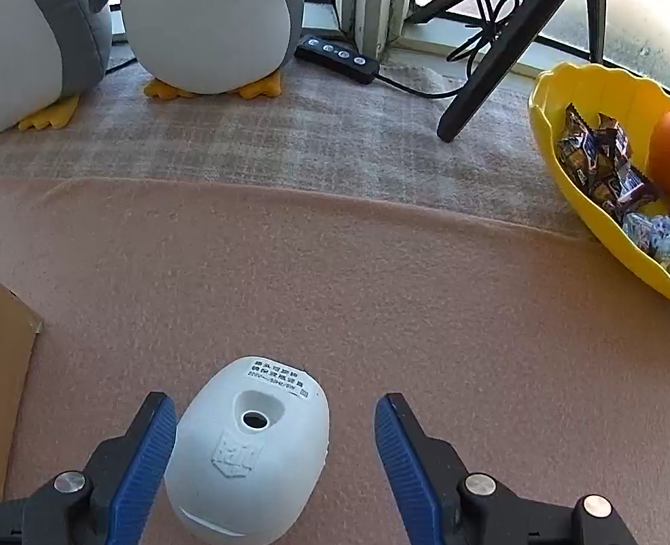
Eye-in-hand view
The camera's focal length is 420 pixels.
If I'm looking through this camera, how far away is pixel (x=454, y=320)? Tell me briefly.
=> Somewhere near 8.1 inches.
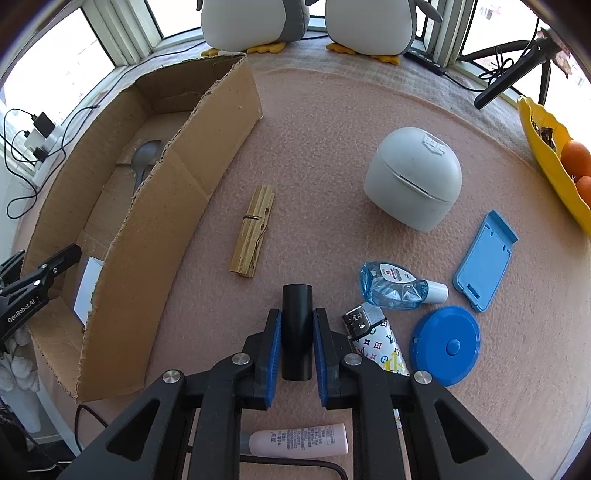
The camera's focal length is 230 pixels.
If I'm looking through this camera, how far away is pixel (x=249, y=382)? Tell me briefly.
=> Somewhere near 2.8 inches.
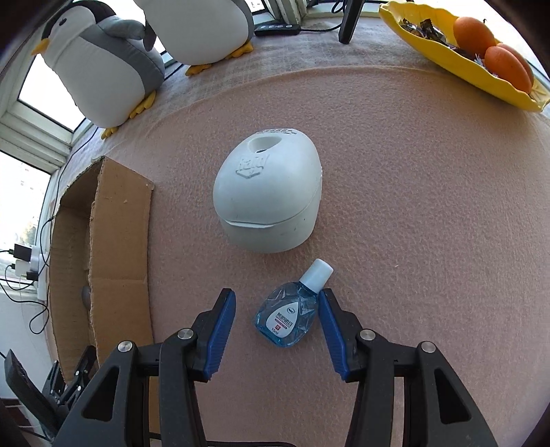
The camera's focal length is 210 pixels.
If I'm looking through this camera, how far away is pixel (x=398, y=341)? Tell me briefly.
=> Somewhere near 4.2 inches.
